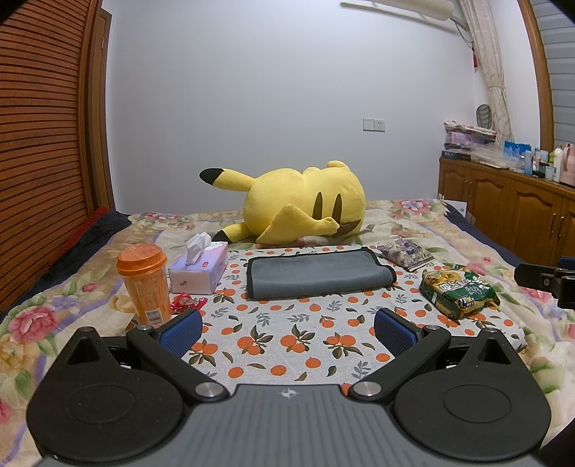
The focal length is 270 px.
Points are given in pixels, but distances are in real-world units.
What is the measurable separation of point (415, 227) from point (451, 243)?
185mm

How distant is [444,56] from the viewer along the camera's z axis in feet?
4.85

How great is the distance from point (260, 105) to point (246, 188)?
3.728ft

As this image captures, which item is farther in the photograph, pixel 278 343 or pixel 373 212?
pixel 373 212

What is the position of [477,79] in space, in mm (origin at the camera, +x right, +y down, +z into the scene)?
(1576, -1424, 1479)

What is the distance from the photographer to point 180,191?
1774mm

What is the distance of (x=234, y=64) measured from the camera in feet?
4.84

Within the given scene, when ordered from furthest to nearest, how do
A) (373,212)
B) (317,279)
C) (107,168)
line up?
1. (107,168)
2. (373,212)
3. (317,279)

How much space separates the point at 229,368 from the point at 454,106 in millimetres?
2340

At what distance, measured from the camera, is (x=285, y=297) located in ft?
1.63

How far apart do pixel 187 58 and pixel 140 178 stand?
3.088 ft

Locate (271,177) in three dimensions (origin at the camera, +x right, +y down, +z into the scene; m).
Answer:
(-0.057, -0.214, 0.791)

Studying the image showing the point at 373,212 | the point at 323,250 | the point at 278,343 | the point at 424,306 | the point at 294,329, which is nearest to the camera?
the point at 278,343

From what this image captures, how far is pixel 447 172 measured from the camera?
1742 millimetres

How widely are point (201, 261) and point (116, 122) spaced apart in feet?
5.84

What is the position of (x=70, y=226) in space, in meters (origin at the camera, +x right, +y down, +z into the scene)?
(-0.732, -0.075, 0.669)

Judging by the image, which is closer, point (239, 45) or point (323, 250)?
point (323, 250)

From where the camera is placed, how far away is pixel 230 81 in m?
1.52

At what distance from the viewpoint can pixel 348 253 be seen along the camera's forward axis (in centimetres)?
67.1

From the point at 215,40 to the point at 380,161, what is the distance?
1.49m

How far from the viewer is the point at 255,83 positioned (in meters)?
1.55

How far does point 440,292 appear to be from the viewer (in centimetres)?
42.9
